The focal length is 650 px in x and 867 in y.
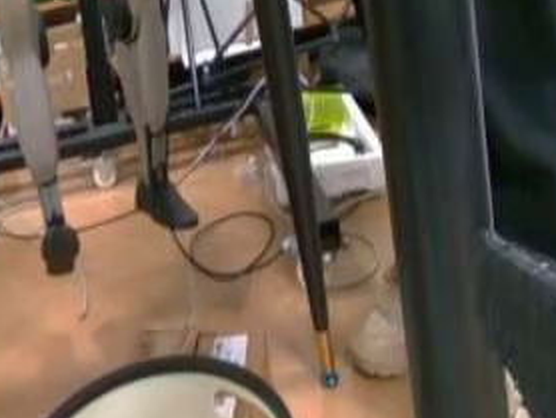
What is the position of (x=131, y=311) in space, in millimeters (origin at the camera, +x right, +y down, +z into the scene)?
(-346, 177, 1490)

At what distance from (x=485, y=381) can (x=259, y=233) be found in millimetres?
1375

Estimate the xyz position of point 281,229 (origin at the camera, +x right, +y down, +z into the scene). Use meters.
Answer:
(-0.003, 0.036, 1.693)

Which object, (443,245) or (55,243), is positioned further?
(55,243)

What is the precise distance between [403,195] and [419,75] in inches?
1.66

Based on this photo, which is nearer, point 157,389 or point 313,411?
point 157,389

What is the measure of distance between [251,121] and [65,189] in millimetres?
633

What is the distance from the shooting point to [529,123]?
925 mm

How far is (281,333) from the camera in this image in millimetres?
1376

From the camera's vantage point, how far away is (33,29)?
3.681 ft

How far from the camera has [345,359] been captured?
1.293 metres

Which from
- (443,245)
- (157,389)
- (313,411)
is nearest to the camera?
(443,245)

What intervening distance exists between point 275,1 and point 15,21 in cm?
49.2

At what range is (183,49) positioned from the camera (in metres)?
2.396

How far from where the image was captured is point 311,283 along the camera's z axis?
114.0 cm

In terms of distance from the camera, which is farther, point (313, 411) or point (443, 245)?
point (313, 411)

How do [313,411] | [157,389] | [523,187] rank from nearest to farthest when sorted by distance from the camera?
[157,389], [523,187], [313,411]

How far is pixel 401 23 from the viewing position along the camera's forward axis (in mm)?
285

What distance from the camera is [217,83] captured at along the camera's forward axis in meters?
2.178

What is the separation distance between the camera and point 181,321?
56.60 inches

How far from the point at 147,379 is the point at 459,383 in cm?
32.6

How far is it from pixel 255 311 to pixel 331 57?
100.2cm

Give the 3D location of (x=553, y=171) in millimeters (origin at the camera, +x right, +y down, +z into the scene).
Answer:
(343, -36, 940)
